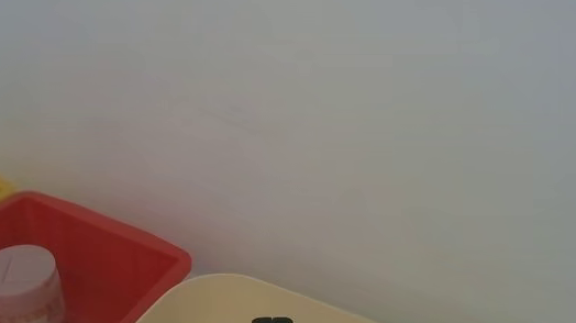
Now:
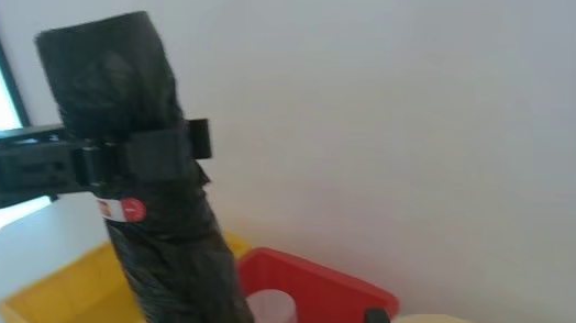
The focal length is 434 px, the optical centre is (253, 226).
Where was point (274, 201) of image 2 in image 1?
[50, 133]
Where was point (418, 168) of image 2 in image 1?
[219, 99]
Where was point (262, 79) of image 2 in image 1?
out of view
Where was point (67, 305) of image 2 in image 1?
out of view
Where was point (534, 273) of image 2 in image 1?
[334, 226]
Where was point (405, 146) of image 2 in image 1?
[205, 70]
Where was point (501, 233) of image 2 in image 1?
[305, 182]
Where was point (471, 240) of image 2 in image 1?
[274, 188]
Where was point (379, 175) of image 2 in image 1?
[176, 105]
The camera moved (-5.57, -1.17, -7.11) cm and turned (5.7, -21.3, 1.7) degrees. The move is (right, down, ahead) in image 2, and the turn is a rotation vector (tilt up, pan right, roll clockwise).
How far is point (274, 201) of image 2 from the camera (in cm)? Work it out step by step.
In image 1: (50, 133)
Lens distortion: small
Corrected for the turn = (50, 133) rotated by (-5.7, 21.3, -1.7) degrees = (224, 187)
Parallax in x = 224 − 274 = -50 px
Pixels from centre = 224 − 253 = -29 px
Depth = (focal length × move right − pixels from centre × move ahead) ÷ parallax = (434 × (-5.57) − (-29) × (-7.11)) ÷ (-50) = (-2417.38 − 206.19) ÷ (-50) = -2623.57 ÷ (-50) = 52.5 cm
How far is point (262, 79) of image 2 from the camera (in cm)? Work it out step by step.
In image 1: out of view, so can't triangulate
Estimated depth ≈ 45.5 cm
